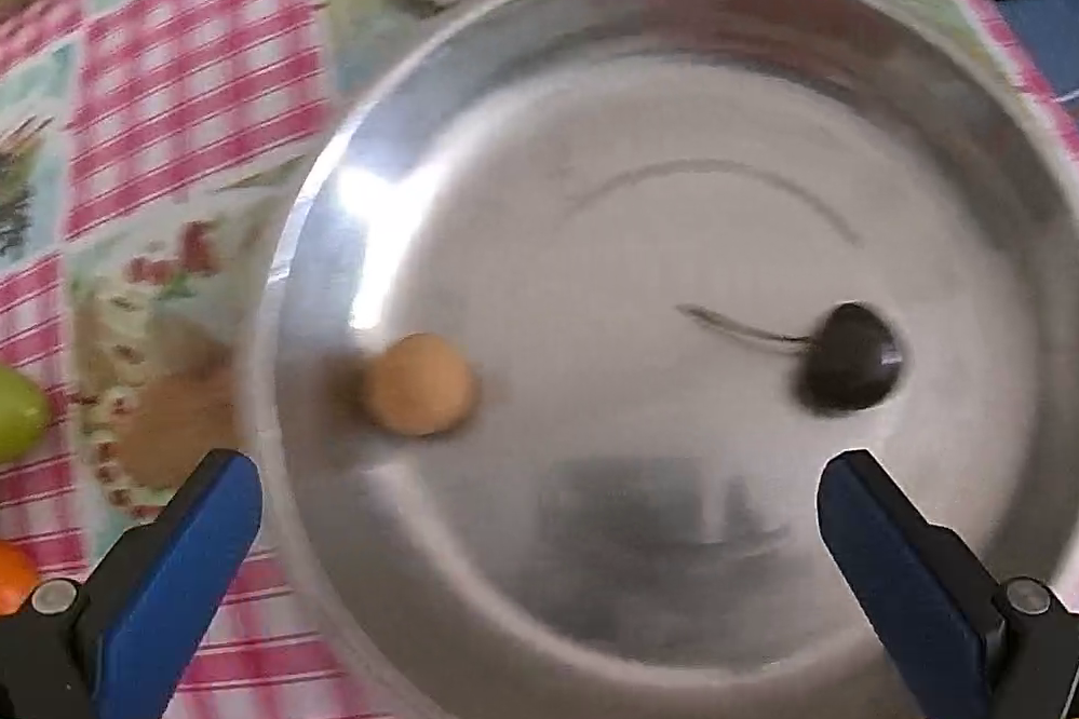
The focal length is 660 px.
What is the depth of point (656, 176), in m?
0.19
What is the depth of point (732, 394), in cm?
17.0
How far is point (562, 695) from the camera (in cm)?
13.6
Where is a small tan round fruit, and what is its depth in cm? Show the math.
Pixel: (420, 389)
Endpoints: (373, 419), (465, 358)
Apparent size = sqrt((465 - 373)^2 + (419 - 358)^2) = 110 px
Actual size ≈ 2.8 cm
Depth = focal length * actual size / apparent size = 660 * 2.8 / 110 = 16.8 cm
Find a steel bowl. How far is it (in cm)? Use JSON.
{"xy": [594, 583], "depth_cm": 15.6}
